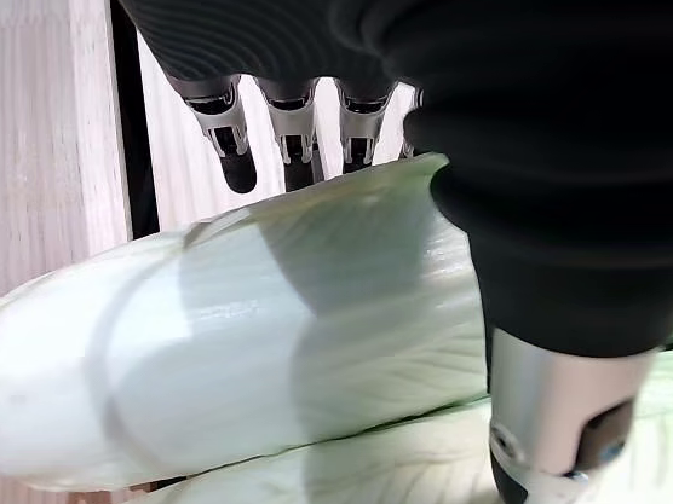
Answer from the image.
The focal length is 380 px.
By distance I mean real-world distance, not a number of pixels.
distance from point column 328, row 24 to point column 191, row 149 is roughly 14 cm
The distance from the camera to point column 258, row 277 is 11 cm.
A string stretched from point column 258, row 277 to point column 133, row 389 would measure 4 cm.
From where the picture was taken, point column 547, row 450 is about 7 cm away.
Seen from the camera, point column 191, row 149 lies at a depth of 19 cm.
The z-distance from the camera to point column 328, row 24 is 7 cm.
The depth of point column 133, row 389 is 10 cm.
